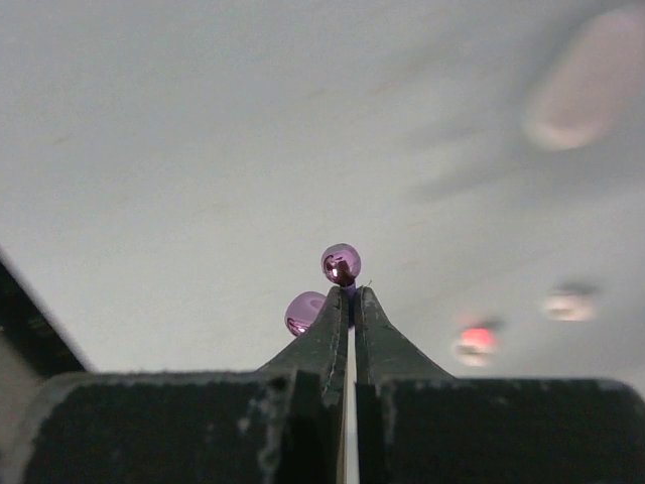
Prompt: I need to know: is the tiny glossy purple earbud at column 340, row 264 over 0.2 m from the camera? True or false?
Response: false

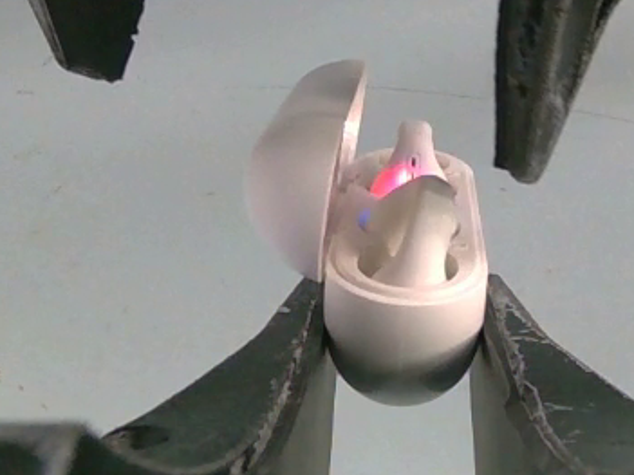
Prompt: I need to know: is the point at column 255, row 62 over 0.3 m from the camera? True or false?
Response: true

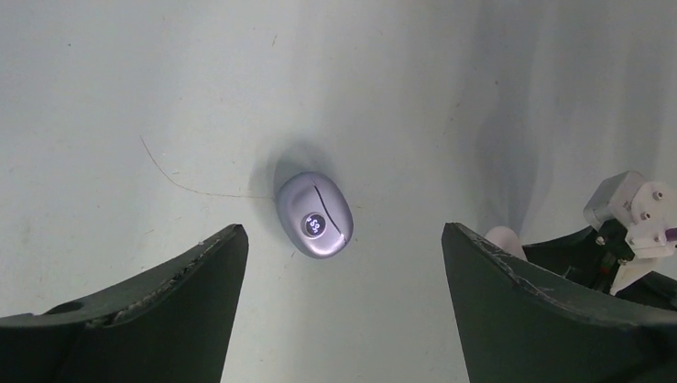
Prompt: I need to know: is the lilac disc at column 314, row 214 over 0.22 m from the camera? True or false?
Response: true

